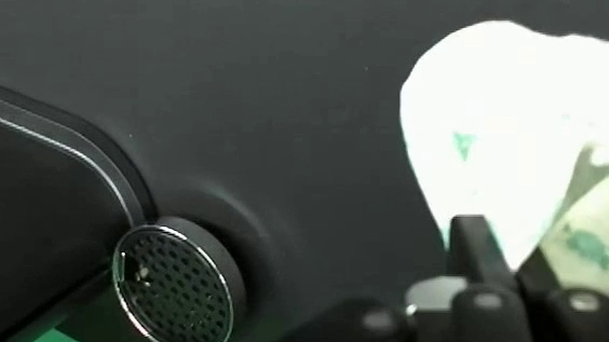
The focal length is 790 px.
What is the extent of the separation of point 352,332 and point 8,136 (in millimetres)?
457

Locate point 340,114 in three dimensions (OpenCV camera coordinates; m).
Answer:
(0.020, -0.030, 0.420)

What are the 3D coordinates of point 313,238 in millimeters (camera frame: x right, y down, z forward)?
(6, 40, 460)

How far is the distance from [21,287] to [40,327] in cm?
3.7

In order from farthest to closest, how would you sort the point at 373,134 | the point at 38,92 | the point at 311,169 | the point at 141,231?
1. the point at 38,92
2. the point at 141,231
3. the point at 311,169
4. the point at 373,134

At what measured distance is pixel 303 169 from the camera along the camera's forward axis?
0.445 metres

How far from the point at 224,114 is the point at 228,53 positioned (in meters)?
0.038

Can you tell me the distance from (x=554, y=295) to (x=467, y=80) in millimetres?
72

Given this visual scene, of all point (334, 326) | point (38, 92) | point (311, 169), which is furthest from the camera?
point (38, 92)

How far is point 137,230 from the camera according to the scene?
479mm

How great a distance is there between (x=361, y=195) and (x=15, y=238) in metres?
0.196

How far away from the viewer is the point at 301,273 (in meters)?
0.474

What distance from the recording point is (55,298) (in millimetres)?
469

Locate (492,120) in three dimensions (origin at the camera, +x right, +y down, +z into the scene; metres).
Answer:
(0.044, -0.012, 0.183)

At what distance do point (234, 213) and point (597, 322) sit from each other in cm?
37.2

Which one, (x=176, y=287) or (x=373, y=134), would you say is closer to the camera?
(x=373, y=134)

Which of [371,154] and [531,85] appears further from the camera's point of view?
[371,154]

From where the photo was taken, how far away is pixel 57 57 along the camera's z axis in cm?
50.6

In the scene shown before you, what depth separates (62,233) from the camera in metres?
0.477

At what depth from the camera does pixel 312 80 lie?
1.378ft

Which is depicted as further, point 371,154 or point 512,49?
point 371,154

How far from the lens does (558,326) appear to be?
12.1 centimetres

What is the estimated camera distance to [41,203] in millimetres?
481
